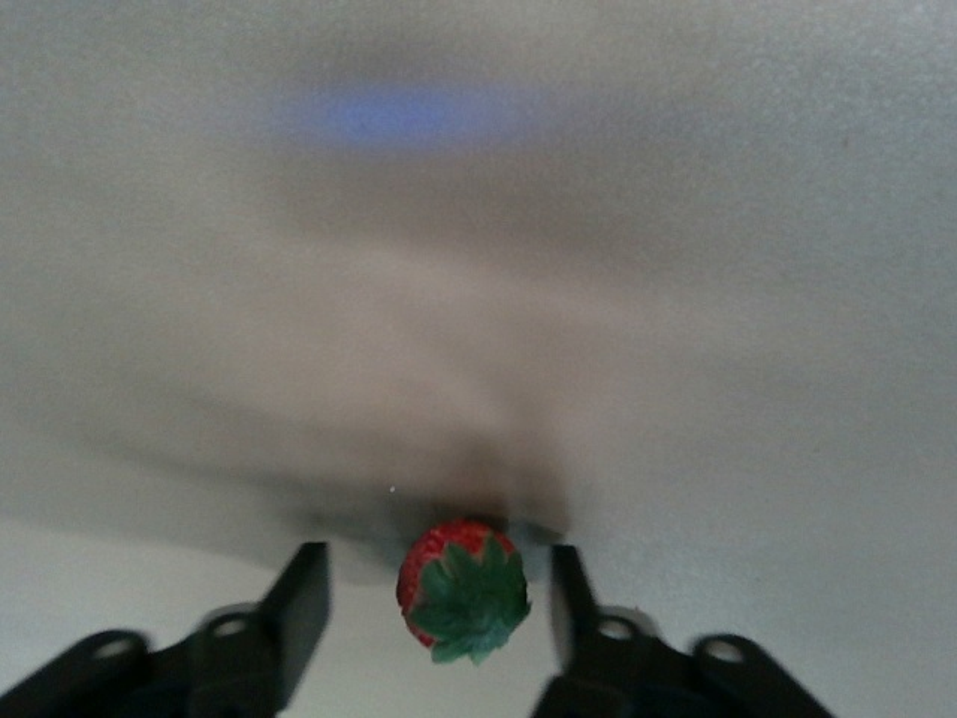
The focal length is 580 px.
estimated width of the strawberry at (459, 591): 3 centimetres
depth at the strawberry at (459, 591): 13 centimetres
